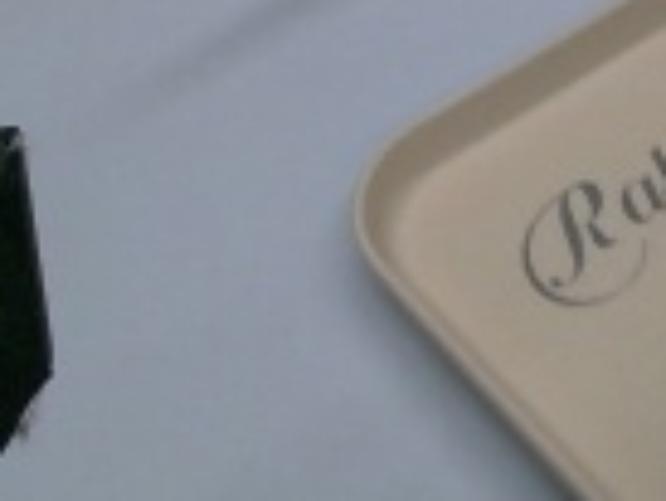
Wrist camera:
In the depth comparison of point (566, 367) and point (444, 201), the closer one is point (566, 367).
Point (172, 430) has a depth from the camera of 9 inches.
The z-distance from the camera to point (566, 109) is 11 inches.
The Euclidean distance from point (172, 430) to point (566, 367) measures 3 inches.
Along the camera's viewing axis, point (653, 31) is 11 inches out.
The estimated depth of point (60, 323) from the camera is 11 inches.
